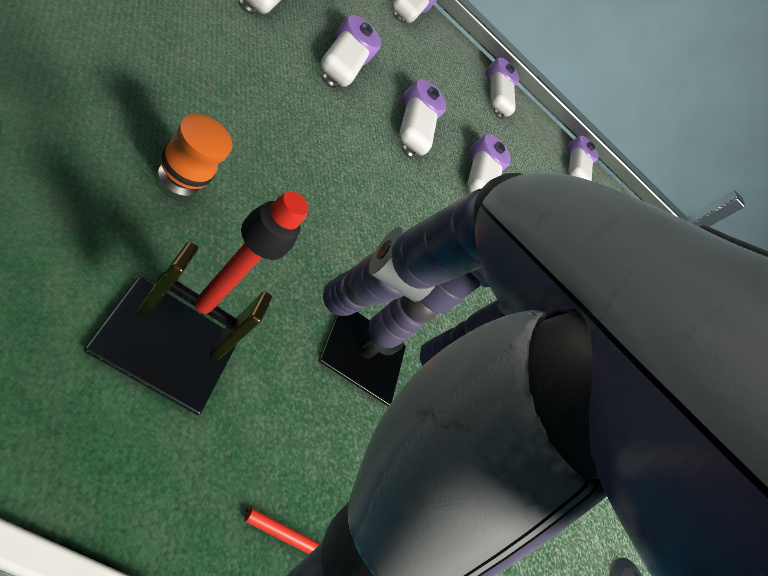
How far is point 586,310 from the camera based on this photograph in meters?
0.082

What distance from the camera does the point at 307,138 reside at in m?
0.793

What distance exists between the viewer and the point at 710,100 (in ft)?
7.144

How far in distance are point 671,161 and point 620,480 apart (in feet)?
8.641

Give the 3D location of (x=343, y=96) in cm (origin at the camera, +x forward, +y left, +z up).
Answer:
(89.6, 6.2, 29.5)

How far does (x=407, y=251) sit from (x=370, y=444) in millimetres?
76

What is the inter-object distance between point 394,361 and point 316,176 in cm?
26.7

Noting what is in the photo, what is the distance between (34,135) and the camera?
543mm

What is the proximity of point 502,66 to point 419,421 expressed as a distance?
1.309m

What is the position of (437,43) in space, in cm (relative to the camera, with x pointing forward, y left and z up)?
(120.9, -11.1, 50.7)

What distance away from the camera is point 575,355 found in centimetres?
7.9

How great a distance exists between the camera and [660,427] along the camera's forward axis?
6.2 cm

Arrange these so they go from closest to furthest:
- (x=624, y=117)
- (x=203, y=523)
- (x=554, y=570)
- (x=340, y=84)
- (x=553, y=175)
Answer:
(x=553, y=175) < (x=203, y=523) < (x=554, y=570) < (x=340, y=84) < (x=624, y=117)

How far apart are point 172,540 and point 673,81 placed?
231.7cm

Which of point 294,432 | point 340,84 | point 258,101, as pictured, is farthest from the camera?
point 340,84

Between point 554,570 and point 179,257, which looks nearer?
point 179,257

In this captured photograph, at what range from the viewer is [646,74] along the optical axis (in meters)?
2.163

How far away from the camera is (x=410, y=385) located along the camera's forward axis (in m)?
0.095

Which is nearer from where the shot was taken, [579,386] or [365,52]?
[579,386]

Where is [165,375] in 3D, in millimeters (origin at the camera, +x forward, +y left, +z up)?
(502, 188, -75)

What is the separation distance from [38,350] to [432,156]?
68.3cm

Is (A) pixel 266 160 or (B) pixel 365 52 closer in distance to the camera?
(A) pixel 266 160

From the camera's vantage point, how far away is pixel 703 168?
236.7 cm
